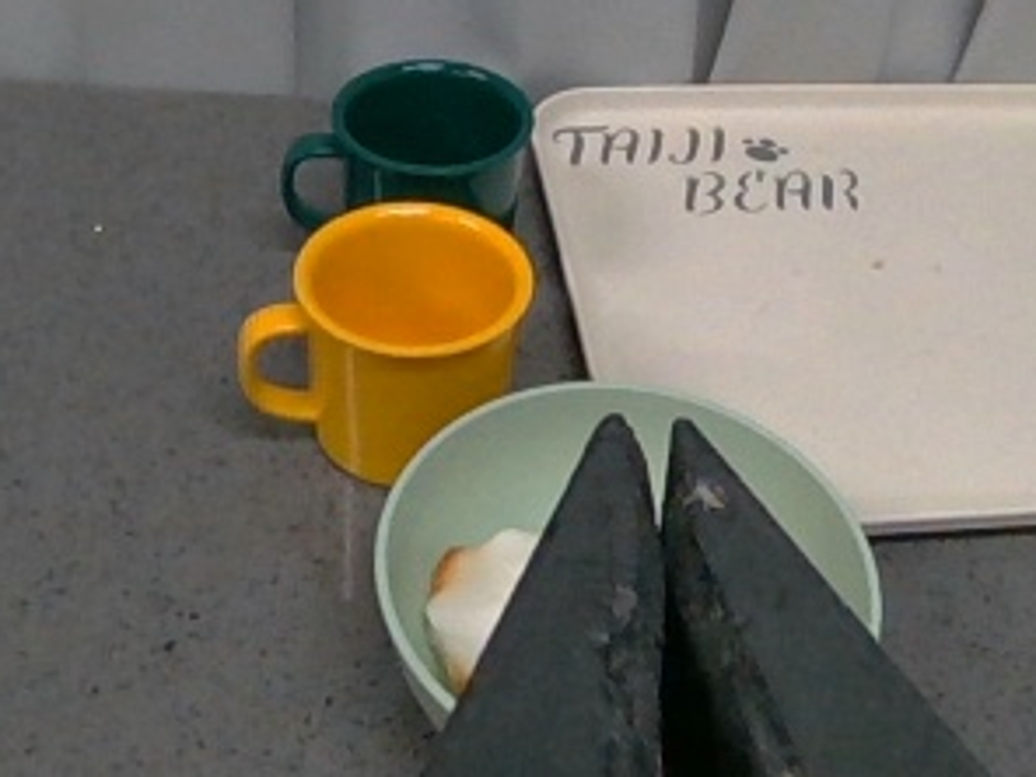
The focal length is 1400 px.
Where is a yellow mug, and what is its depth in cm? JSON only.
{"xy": [411, 292], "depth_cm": 47.9}
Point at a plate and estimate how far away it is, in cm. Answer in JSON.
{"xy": [1016, 302], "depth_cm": 56.4}
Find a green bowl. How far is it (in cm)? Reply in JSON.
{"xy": [495, 470], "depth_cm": 41.8}
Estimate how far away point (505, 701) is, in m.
0.07
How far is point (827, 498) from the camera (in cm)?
39.4
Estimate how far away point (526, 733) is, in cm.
6.8
